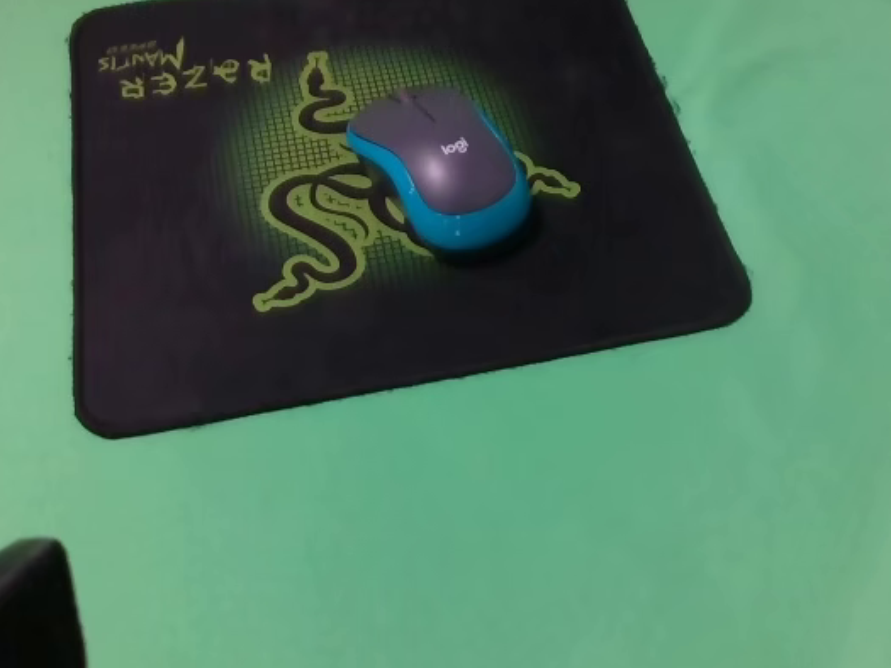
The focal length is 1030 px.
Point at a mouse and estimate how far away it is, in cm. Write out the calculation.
Location: (457, 175)
Edge pixels: (400, 200), (496, 128)
Span in the image = sqrt((496 - 400)^2 + (200 - 128)^2) = 120 px
Physical span ≈ 5.1 cm
Depth = focal length * physical span / span in the image = 1030 * 5.1 / 120 = 43.8 cm
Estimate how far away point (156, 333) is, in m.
0.416
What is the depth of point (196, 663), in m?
0.347
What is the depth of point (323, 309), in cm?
42.2
